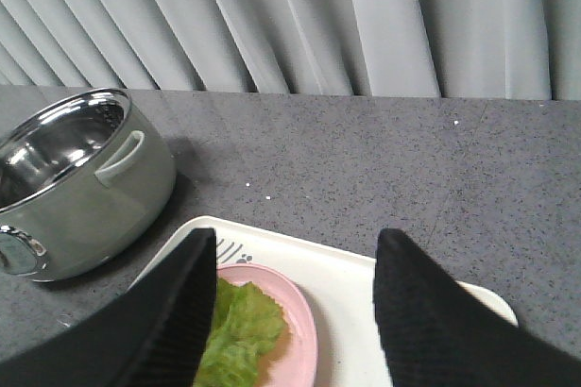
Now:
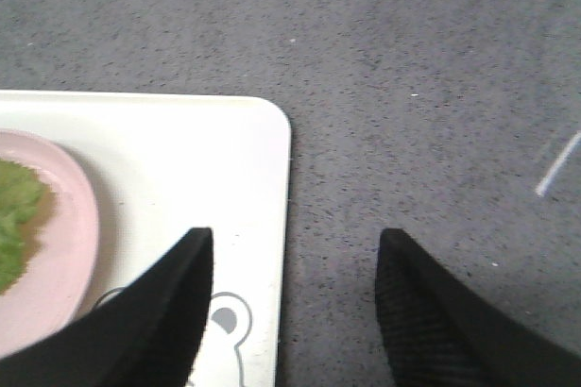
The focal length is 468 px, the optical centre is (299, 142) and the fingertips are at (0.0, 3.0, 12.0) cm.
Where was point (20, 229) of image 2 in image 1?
[258, 360]
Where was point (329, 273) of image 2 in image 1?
out of view
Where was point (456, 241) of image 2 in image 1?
out of view
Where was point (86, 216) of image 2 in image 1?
[308, 362]
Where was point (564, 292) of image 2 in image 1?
out of view
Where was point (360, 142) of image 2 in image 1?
out of view
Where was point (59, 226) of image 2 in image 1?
[287, 365]
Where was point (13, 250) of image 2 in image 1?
[249, 377]
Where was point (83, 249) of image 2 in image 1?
[300, 386]
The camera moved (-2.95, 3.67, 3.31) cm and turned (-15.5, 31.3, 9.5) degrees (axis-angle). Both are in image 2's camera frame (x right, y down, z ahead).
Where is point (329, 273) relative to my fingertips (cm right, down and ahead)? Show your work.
In image 1: out of view, so can't triangulate
Depth ≈ 31.1 cm
Right of the camera = (x - centre x) * depth / focal length = (329 - 299) * 31.1 / 468 = 2.0 cm
Down from the camera = (y - centre y) * depth / focal length = (273 - 142) * 31.1 / 468 = 8.7 cm
From the fingertips = (right, down, depth) - fingertips = (2.0, 8.7, 31.1) - (0.0, 3.0, 12.0) = (2.0, 5.7, 19.1) cm
Between the fingers? no
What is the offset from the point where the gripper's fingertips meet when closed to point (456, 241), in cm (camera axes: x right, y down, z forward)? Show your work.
In image 1: out of view, so can't triangulate
Depth ≈ 31.7 cm
Right of the camera = (x - centre x) * depth / focal length = (456 - 299) * 31.7 / 468 = 10.6 cm
Down from the camera = (y - centre y) * depth / focal length = (241 - 142) * 31.7 / 468 = 6.7 cm
From the fingertips = (right, down, depth) - fingertips = (10.6, 6.7, 31.7) - (0.0, 3.0, 12.0) = (10.6, 3.7, 19.7) cm
Between the fingers? no
